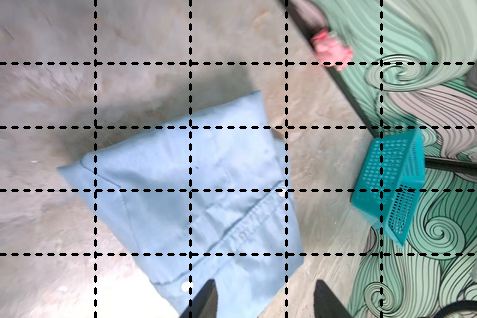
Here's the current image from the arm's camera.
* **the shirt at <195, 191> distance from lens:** 19.7 cm
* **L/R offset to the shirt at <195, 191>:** left by 6.7 cm
